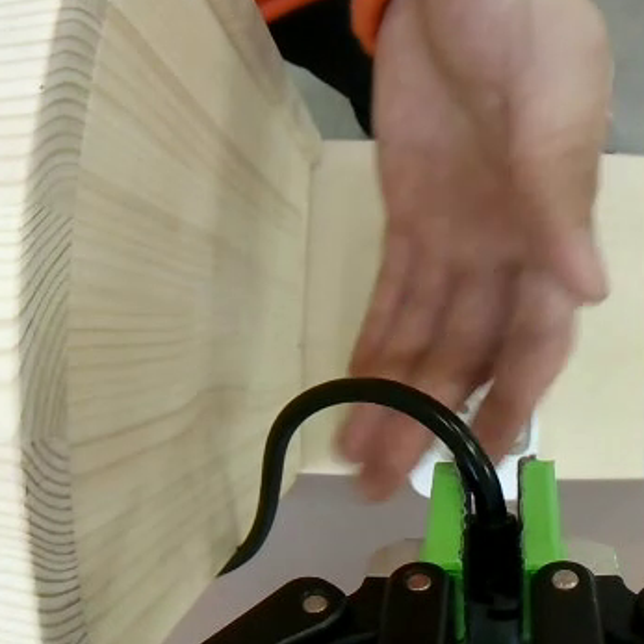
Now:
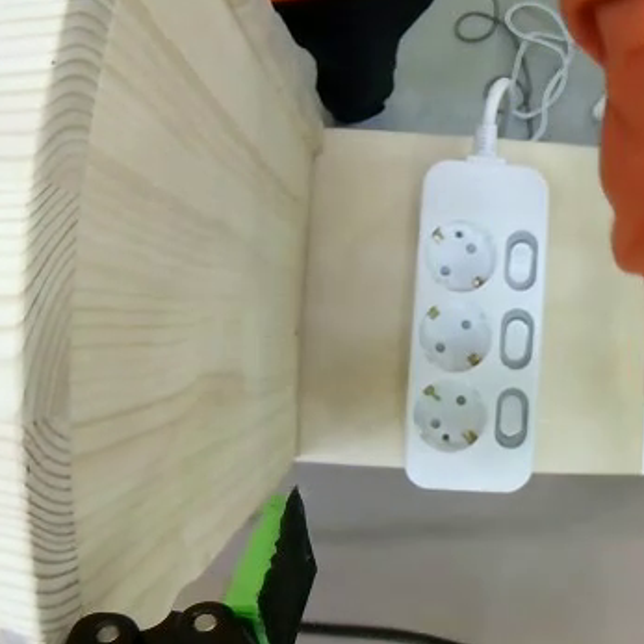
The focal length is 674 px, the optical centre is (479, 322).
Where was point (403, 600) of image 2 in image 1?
hidden
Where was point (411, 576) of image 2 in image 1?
hidden
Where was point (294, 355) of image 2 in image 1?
[296, 367]
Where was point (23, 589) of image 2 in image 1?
[24, 608]
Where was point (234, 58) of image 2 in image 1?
[227, 74]
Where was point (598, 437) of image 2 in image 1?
[603, 442]
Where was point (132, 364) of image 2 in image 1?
[131, 383]
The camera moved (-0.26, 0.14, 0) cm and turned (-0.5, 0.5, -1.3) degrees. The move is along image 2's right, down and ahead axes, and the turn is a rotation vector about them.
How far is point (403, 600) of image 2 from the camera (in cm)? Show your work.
Same point in image 1: hidden, so can't triangulate
Estimated depth ≈ 43.6 cm
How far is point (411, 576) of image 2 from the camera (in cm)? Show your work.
Same point in image 1: hidden, so can't triangulate
Estimated depth ≈ 43.7 cm
